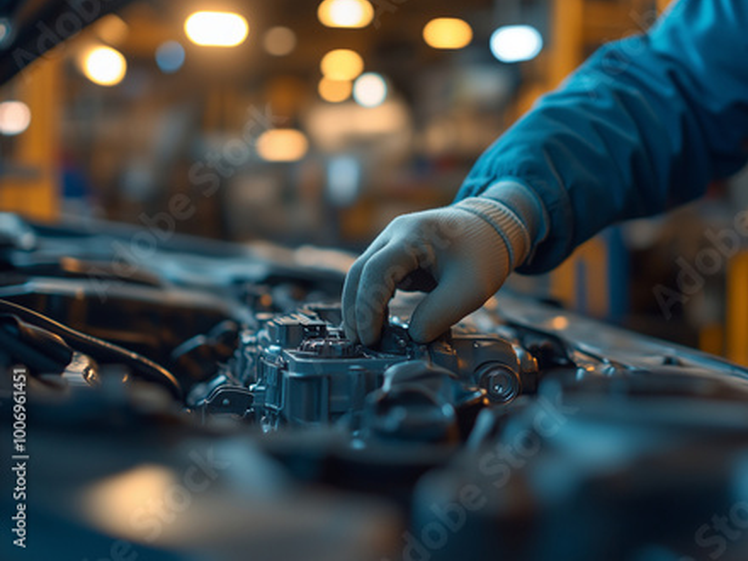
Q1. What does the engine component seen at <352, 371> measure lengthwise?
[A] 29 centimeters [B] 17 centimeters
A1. [A]

